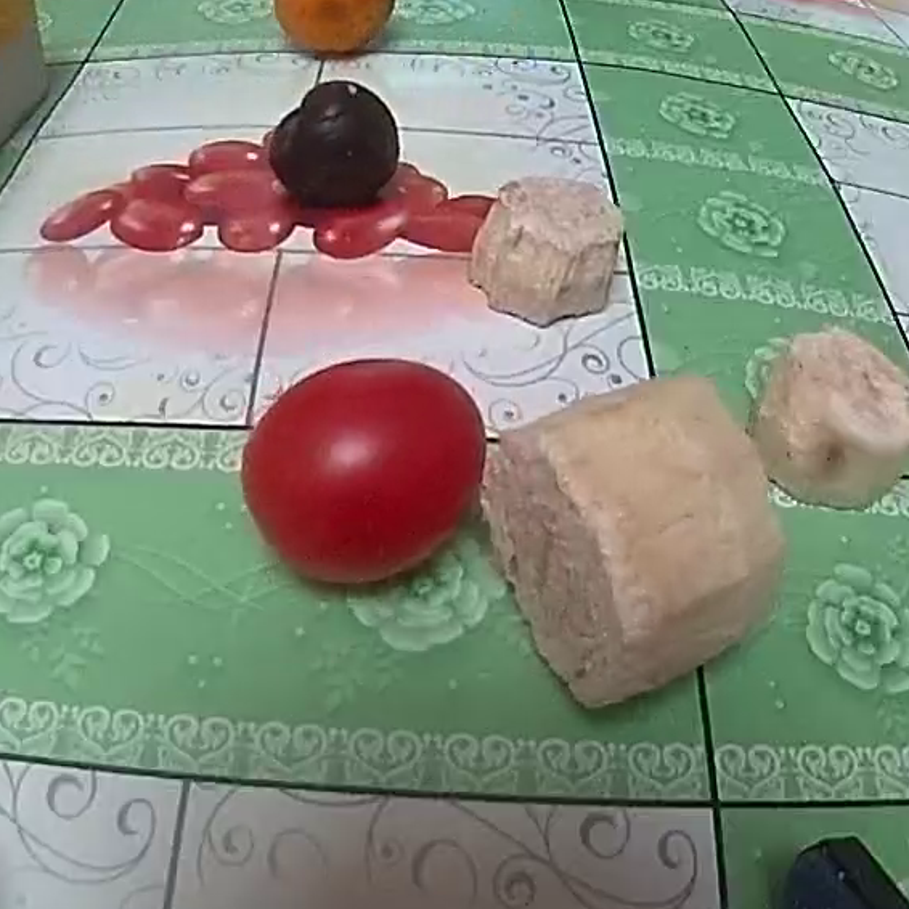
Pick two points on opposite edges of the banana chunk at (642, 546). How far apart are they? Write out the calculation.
Actual size ≈ 3.5 cm
Edge pixels: (587, 399), (690, 673)
Apparent size = √((690 - 587)² + (673 - 399)²) = 293 px
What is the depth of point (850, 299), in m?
0.181
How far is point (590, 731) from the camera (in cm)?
12.5
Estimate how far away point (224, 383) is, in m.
0.163
